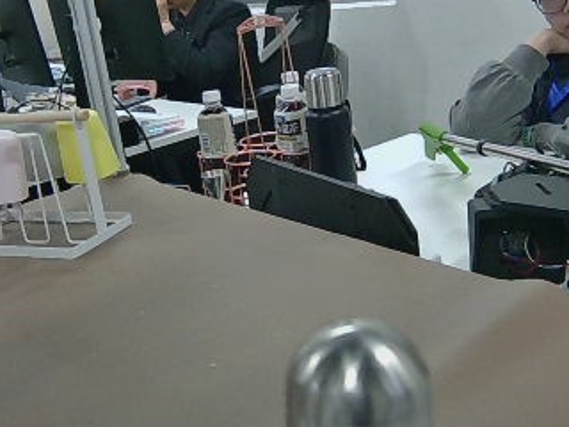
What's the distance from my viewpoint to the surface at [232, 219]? approx. 109.0 cm
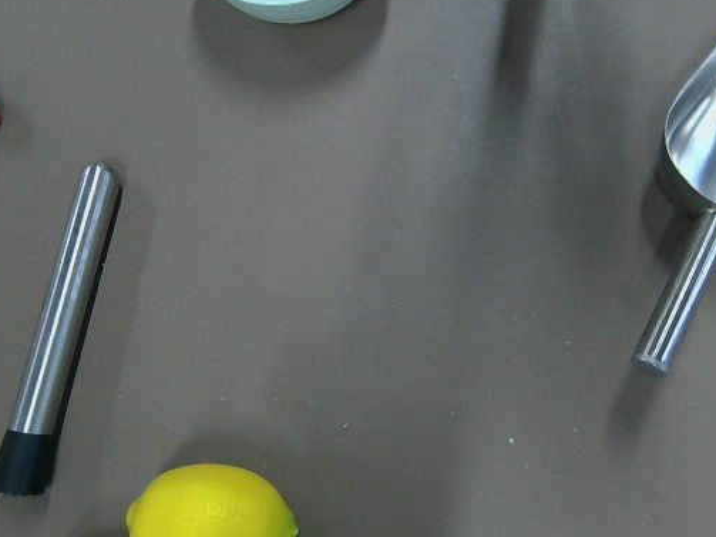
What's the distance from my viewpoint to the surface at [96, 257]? approx. 42.3 cm
